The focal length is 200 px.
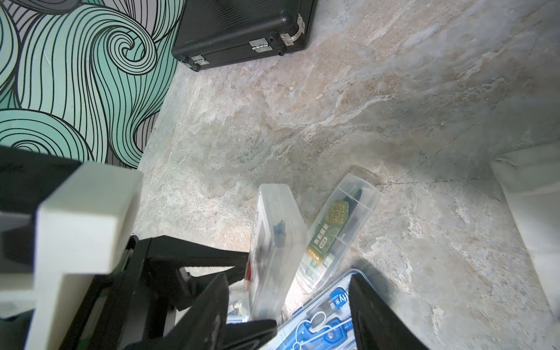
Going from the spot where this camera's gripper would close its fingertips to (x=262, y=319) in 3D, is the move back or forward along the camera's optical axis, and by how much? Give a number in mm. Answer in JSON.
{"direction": "forward", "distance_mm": 34}

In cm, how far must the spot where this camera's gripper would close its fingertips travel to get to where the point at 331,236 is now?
15.1

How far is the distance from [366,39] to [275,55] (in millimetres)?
144

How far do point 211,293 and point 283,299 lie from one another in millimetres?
60

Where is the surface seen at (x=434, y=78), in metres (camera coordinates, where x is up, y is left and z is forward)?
(0.096, -0.164, 0.214)

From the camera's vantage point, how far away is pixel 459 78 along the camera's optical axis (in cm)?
20.3

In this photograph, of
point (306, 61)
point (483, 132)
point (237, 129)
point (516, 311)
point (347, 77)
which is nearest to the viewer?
point (516, 311)

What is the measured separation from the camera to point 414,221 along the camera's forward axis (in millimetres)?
199

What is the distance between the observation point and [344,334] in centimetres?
19.1

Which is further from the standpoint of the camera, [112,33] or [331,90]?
[112,33]

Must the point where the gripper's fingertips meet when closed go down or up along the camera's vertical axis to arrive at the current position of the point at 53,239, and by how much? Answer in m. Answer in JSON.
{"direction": "up", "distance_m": 0.031}

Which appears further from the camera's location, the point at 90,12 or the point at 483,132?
the point at 90,12

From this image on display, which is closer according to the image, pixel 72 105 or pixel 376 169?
pixel 376 169

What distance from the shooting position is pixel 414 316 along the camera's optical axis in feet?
0.61

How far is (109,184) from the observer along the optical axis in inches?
2.95

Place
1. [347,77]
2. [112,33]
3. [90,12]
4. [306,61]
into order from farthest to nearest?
[112,33], [90,12], [306,61], [347,77]

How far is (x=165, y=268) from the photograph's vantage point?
0.14 m

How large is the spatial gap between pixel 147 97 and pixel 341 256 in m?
0.61

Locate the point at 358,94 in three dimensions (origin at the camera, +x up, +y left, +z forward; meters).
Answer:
(0.094, -0.097, 0.254)

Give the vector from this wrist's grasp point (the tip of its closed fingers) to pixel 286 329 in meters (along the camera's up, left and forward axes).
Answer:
(-0.115, -0.002, 0.128)

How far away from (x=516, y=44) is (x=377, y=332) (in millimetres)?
277

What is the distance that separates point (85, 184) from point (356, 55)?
300 millimetres

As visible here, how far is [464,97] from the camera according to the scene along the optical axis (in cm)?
19.8

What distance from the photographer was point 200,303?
0.241 feet

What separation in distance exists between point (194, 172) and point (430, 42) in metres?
0.41

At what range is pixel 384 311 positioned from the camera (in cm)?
6.9

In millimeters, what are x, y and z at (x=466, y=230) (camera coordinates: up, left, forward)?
(-49, -166, 178)
